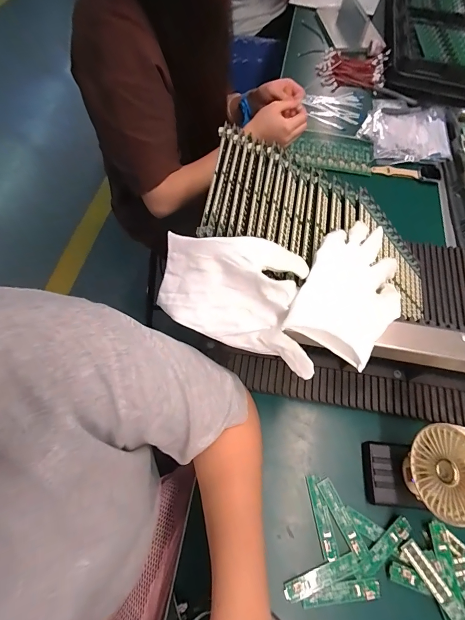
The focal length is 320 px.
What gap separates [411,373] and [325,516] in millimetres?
209

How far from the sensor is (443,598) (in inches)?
13.29

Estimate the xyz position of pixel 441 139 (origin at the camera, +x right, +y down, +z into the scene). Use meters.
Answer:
(0.423, -0.345, 0.654)

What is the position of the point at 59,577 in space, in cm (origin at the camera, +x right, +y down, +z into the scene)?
(-12.7, 19.7, 23.8)

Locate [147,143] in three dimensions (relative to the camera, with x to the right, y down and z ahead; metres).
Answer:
(-0.141, -0.276, 0.534)

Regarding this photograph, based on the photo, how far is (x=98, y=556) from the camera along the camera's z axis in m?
0.257

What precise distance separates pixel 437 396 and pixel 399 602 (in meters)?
0.230

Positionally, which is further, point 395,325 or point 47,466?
point 395,325

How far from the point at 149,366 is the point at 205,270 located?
108mm

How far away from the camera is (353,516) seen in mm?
377

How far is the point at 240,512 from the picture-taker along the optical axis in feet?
0.879

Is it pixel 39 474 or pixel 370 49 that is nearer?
pixel 39 474

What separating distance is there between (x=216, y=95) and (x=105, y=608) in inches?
37.88

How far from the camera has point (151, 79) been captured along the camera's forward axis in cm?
47.1

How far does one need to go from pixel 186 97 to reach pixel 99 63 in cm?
34.9

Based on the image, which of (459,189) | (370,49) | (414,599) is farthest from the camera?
(370,49)

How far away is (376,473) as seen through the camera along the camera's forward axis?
38.2cm

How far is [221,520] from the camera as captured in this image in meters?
0.268

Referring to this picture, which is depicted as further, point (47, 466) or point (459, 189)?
point (459, 189)

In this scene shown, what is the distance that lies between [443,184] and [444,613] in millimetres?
648

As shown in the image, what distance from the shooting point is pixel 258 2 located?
3.712 ft

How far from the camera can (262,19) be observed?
3.877 ft

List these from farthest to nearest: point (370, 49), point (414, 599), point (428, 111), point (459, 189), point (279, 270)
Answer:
point (370, 49) → point (428, 111) → point (459, 189) → point (414, 599) → point (279, 270)
